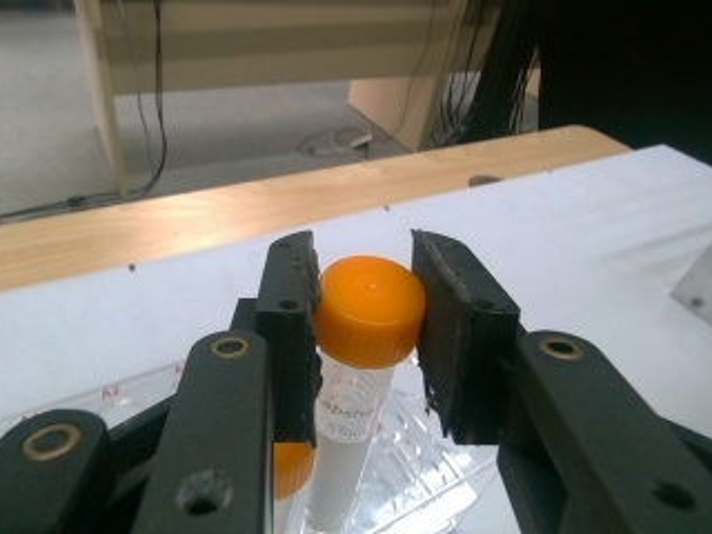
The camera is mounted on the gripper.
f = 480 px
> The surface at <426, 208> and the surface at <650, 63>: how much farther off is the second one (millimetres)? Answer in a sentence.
From the viewpoint, the surface at <650, 63> is farther than the surface at <426, 208> by approximately 746 mm.
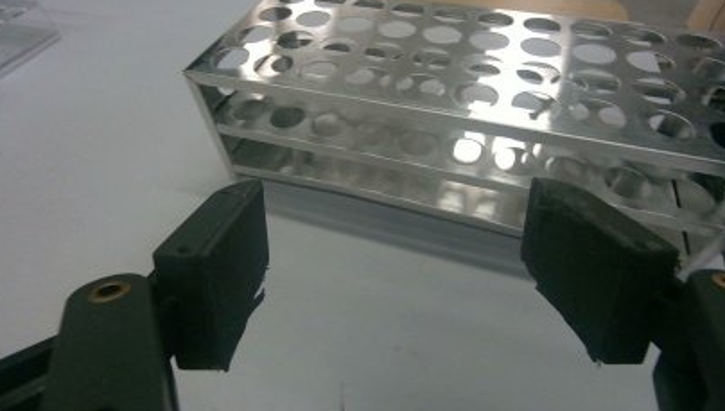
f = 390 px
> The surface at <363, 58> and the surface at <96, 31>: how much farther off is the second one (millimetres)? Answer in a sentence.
From the viewpoint, the surface at <96, 31> is farther than the surface at <363, 58> by approximately 196 mm.
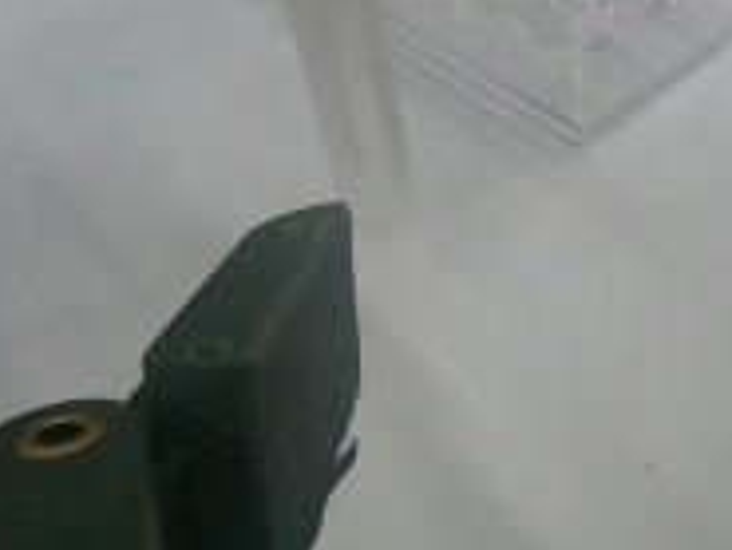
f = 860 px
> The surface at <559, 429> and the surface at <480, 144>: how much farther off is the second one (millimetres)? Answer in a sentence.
From the viewpoint, the surface at <480, 144> is farther than the surface at <559, 429> by approximately 67 mm.
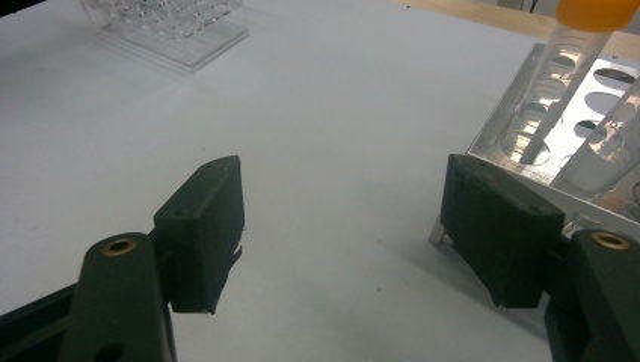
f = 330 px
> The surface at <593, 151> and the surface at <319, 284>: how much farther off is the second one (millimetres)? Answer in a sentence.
From the viewpoint, the surface at <319, 284> is farther than the surface at <593, 151> by approximately 65 mm.
